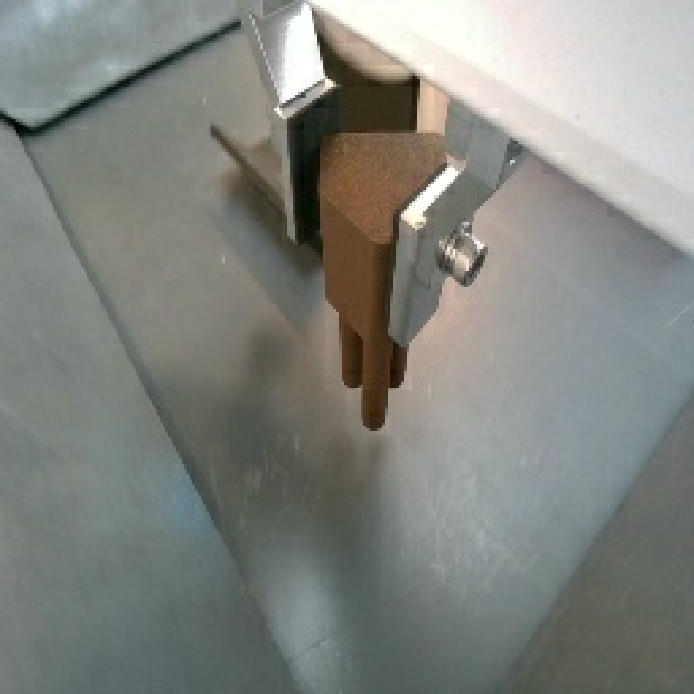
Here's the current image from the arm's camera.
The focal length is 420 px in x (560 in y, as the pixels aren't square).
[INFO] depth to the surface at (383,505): 226 mm.
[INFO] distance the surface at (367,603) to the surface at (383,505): 38 mm.
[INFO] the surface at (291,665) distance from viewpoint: 196 mm.
